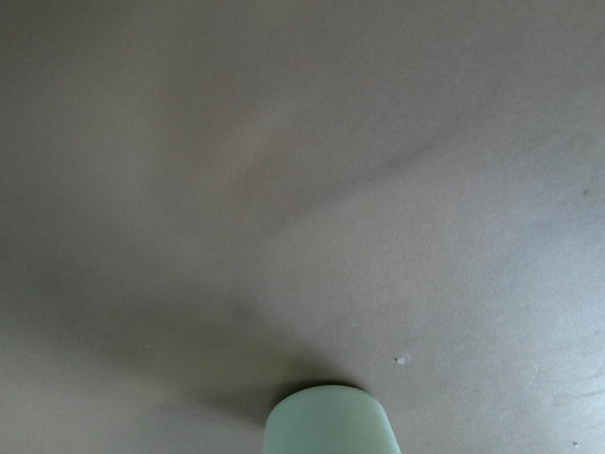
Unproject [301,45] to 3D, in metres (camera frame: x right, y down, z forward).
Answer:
(-0.001, -0.047, 0.115)

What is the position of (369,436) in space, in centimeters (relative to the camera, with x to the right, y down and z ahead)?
(2.7, 8.7, 18.0)

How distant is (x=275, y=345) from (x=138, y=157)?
0.096 metres

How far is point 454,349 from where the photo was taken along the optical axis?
0.192 meters

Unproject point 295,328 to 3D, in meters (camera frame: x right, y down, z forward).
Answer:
(-0.003, 0.042, 0.178)

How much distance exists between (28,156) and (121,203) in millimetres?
29

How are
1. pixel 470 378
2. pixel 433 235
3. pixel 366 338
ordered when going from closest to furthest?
pixel 433 235 < pixel 366 338 < pixel 470 378

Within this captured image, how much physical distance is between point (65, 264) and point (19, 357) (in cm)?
6.0

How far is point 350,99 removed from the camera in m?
0.124

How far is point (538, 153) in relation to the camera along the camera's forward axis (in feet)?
0.451

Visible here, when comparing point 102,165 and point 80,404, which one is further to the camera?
point 80,404

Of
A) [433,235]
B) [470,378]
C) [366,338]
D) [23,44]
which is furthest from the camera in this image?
[470,378]

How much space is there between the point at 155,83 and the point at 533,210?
5.03 inches

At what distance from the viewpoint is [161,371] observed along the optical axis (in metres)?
0.189

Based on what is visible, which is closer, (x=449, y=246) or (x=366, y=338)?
(x=449, y=246)

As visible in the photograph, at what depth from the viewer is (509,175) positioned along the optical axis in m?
0.141

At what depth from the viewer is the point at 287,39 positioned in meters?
0.113

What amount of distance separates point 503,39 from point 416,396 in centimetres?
16.3

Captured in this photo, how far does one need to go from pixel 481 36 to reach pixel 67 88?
11.2 cm

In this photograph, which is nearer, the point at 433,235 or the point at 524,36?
the point at 524,36

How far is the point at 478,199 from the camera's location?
146 millimetres

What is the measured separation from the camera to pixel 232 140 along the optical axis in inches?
5.07

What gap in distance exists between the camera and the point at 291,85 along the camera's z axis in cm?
12.1
